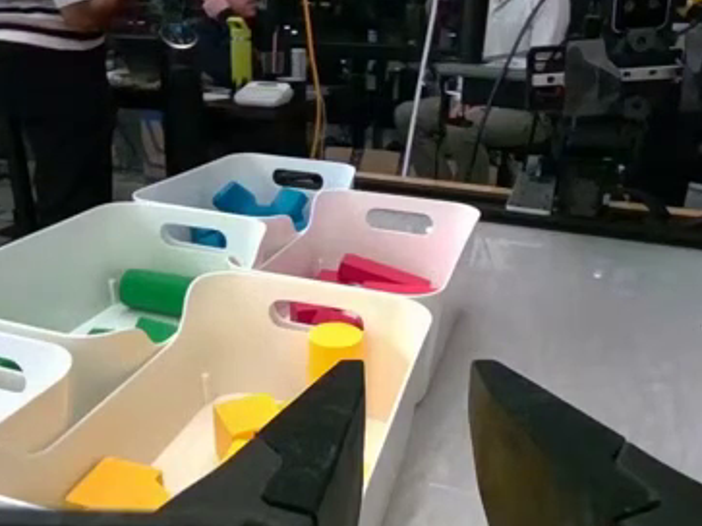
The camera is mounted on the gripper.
<question>Of the spot at [194, 441] and the spot at [275, 463], which lies nearer to the camera?</question>
<answer>The spot at [275, 463]</answer>
<question>Depth check: which is nearer the camera, the spot at [352, 140] or the spot at [254, 128]?</question>
<answer>The spot at [254, 128]</answer>
<question>Is the spot at [229, 320] nearer the camera than the spot at [72, 430] is?</question>
<answer>No</answer>
<question>How far away does the spot at [37, 424] sit from the point where this was shot, in inches?</question>
<answer>9.8 in</answer>
<question>What is the direct line distance between the spot at [352, 140] and the spot at [72, 430], in inches?</question>
<answer>127.7 in</answer>
